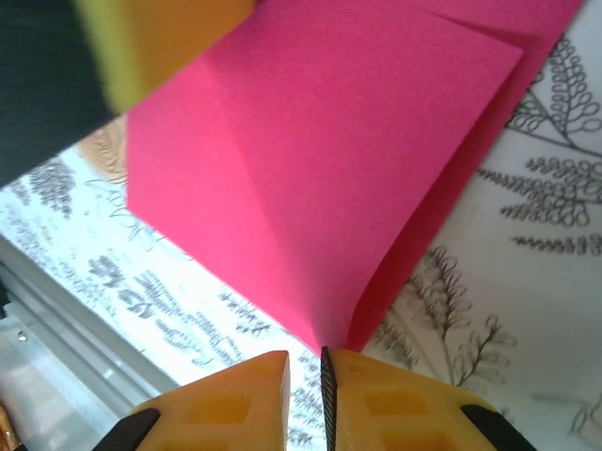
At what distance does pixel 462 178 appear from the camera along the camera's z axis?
0.215 feet

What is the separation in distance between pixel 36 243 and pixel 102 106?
20.5 centimetres

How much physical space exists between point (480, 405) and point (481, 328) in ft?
0.061

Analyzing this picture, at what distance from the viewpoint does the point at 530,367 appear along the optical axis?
7.4 centimetres

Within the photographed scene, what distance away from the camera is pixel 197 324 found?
14.2cm

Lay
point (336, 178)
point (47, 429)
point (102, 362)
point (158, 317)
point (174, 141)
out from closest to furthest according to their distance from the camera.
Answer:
1. point (336, 178)
2. point (174, 141)
3. point (158, 317)
4. point (102, 362)
5. point (47, 429)

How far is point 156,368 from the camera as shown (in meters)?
0.182

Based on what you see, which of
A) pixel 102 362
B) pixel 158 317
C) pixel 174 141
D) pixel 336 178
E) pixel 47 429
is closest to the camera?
pixel 336 178

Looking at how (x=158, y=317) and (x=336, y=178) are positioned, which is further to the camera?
(x=158, y=317)

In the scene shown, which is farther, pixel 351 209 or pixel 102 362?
pixel 102 362

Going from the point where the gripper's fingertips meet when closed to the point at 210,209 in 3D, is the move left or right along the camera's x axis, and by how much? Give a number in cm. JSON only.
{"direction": "left", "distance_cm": 2.5}

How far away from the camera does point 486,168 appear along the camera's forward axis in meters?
0.064

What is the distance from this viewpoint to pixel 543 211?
6.2 centimetres

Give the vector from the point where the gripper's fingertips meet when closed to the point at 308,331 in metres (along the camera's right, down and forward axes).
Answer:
(0.000, -0.009, 0.000)

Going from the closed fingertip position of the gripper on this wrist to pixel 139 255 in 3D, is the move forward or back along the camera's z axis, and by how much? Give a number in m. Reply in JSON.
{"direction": "forward", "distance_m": 0.054}

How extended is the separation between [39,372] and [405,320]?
387mm

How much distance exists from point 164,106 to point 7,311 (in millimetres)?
322

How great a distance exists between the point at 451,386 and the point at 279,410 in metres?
0.032

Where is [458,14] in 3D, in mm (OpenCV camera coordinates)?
(24, -33, 56)

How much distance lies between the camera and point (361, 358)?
3.23 inches

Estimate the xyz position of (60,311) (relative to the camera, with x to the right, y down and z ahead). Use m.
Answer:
(-0.159, 0.056, 0.237)

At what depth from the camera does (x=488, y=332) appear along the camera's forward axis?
0.076 m

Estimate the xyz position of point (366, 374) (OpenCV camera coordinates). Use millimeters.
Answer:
(13, 30, 75)

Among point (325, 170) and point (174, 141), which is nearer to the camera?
point (325, 170)

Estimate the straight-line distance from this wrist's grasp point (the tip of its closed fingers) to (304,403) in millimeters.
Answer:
38

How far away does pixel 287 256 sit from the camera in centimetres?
8.2

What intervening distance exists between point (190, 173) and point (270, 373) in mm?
53
